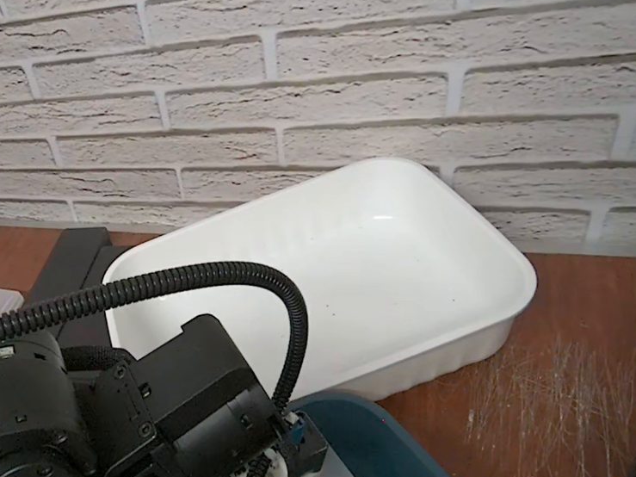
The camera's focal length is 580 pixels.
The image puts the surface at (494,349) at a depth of 53.9 centimeters.
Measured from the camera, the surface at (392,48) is 60.0 centimeters away.
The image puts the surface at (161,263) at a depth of 62.2 centimeters.
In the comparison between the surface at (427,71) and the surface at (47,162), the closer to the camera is the surface at (427,71).
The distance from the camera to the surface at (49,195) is 79.2 centimeters.
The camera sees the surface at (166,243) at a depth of 61.6 centimeters.
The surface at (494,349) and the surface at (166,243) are 32.8 centimeters apart.
